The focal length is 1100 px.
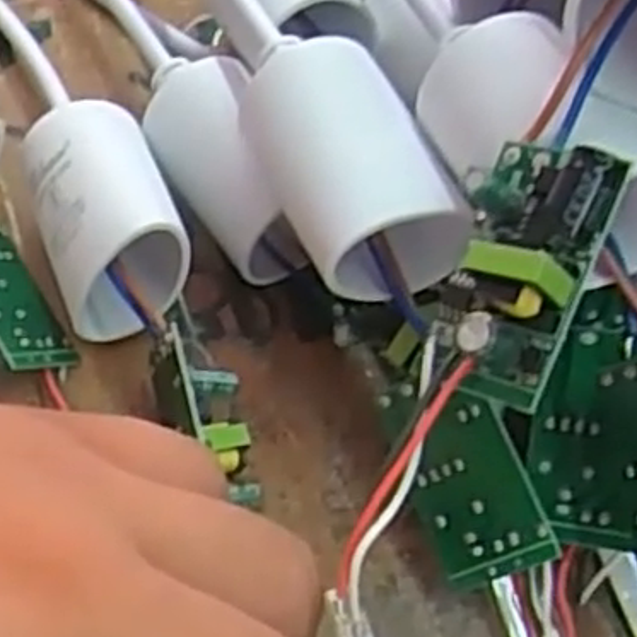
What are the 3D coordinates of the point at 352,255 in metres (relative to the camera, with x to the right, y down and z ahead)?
(0.006, -0.011, 0.196)

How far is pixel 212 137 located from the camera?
22.8cm

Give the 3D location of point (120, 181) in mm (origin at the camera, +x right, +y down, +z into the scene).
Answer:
(-39, -27, 215)

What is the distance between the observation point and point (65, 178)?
0.717 feet

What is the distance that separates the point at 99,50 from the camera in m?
0.284

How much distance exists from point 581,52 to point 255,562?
0.091m

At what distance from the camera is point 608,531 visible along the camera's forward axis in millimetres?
199

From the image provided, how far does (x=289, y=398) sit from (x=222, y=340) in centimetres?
1.9

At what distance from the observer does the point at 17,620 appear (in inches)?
4.93

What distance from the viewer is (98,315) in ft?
0.727

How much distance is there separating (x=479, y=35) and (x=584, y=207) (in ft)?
0.163

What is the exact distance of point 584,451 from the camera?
202 mm

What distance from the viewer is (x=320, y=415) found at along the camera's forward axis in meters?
0.224

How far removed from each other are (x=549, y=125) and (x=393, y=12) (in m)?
0.075

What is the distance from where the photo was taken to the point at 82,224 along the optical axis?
8.34 inches

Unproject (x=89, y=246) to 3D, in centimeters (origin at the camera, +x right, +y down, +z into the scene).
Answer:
(-4.4, -1.4, 21.1)
